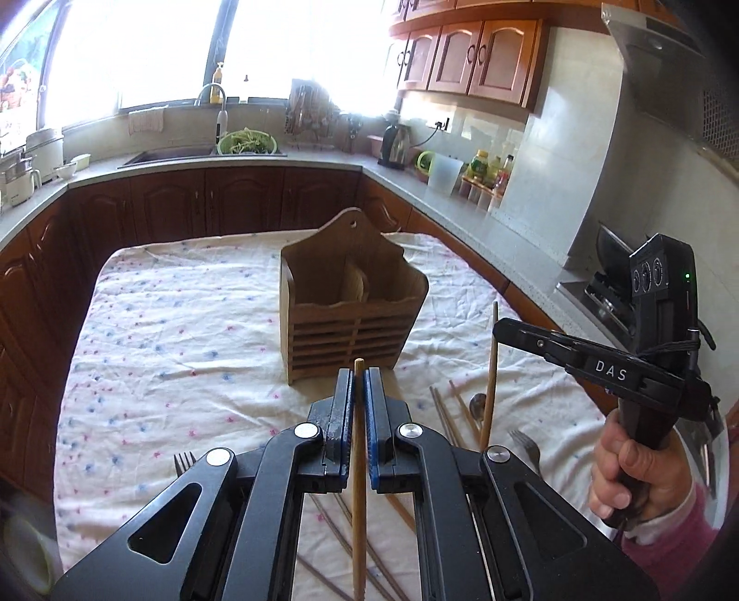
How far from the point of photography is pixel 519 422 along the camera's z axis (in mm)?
321

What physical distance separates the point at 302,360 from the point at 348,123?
1557 millimetres

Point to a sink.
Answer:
(171, 155)

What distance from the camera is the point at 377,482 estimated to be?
0.069 metres

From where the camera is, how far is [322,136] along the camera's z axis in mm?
1411

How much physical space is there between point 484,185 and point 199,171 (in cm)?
120.6

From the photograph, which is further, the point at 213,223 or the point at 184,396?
the point at 213,223

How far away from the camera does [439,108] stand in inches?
54.97

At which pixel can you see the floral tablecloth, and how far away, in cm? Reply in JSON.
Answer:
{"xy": [176, 352], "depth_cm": 30.6}

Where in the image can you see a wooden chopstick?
(358, 463)

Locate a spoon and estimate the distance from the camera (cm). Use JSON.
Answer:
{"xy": [477, 405], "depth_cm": 32.2}

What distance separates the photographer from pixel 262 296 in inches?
16.81

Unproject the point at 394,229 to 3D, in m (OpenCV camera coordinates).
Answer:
(0.148, -0.284, 1.061)

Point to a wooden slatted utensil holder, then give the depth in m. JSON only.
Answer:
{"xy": [351, 315], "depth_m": 0.277}

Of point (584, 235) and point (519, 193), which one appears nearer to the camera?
point (584, 235)

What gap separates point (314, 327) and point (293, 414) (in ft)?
0.329

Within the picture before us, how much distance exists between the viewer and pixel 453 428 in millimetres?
303

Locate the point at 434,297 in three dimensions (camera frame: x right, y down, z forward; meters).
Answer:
(0.149, -0.012, 0.523)

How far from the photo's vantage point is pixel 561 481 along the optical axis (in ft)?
0.792

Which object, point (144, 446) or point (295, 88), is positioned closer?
point (144, 446)

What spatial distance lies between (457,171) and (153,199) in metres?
1.273

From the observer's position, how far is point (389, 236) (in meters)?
0.655
